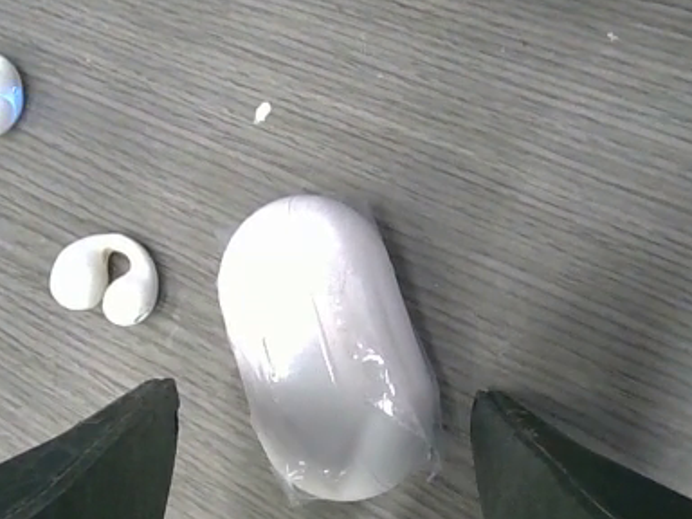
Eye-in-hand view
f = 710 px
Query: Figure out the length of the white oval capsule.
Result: 6.6 cm
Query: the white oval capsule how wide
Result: 3.8 cm
